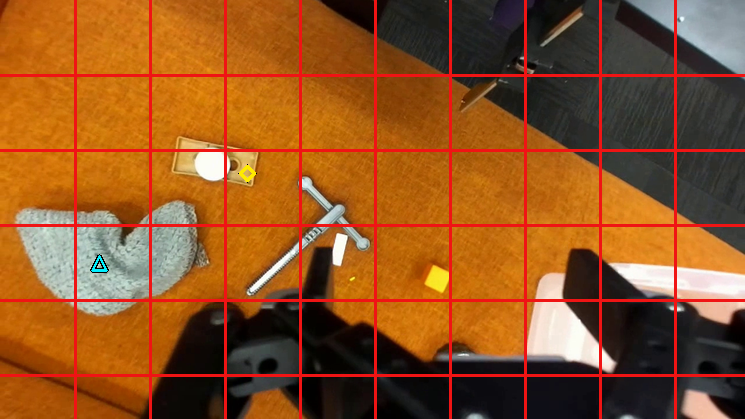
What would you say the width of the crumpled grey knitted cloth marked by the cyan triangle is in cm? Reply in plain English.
10.8 cm, roughly.
